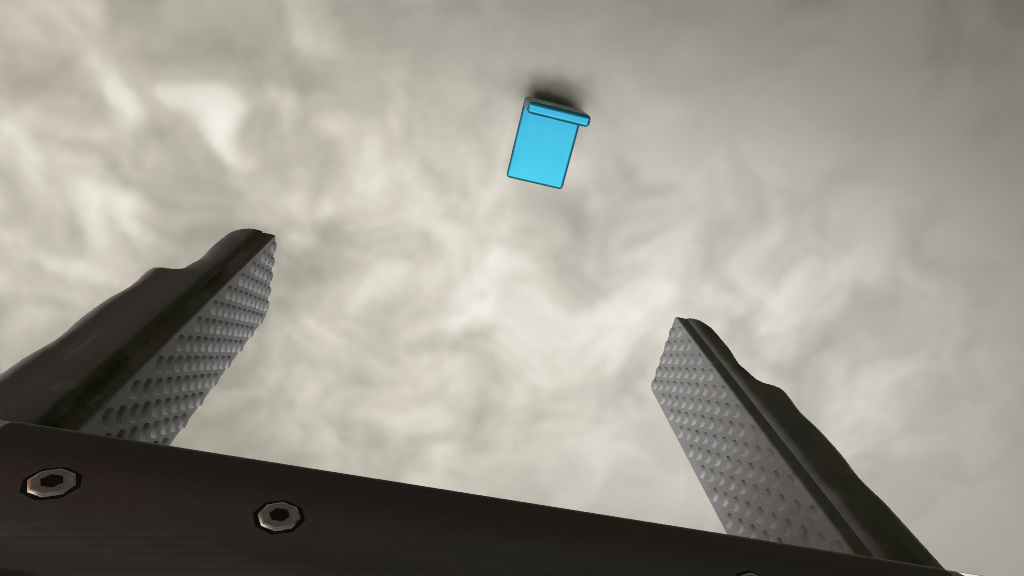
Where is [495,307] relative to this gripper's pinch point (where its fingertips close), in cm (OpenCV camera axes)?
(0.1, 0.4, 20.8)

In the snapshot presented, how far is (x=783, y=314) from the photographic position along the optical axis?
405 millimetres

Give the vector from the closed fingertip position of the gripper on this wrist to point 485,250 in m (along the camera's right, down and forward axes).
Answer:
(-0.005, -0.029, 0.195)

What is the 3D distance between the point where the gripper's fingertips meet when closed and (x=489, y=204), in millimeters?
193

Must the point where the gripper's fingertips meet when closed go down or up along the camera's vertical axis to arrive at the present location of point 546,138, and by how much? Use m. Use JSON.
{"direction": "up", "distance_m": 0.088}

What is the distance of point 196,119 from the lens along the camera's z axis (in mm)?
346

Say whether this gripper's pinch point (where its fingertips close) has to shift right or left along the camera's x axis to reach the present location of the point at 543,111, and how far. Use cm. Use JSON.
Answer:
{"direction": "right", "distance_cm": 2.6}

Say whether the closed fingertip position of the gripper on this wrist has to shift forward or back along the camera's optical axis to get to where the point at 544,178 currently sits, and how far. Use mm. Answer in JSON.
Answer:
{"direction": "forward", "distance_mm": 177}

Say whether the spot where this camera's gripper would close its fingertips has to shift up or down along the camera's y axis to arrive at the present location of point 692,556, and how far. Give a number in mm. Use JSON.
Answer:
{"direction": "down", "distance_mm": 22}

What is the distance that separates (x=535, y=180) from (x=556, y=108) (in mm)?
49

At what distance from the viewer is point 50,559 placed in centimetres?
5.4

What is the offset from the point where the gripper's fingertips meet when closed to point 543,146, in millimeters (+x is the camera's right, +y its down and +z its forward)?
(27, -84, 171)

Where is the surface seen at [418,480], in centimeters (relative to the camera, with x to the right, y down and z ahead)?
(-6.1, 12.6, 43.4)

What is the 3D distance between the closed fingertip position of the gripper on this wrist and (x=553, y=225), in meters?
0.199

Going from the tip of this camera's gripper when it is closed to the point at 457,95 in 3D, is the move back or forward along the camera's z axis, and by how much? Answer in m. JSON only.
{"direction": "forward", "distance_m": 0.163}

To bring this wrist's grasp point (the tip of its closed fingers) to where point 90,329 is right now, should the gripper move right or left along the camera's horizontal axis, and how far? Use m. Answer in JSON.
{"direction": "left", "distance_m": 0.058}

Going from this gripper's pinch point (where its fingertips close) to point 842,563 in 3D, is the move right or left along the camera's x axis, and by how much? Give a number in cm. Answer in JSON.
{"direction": "right", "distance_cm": 5.0}

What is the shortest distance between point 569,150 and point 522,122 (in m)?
0.030

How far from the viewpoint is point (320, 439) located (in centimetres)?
41.9

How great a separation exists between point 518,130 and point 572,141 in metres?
0.030
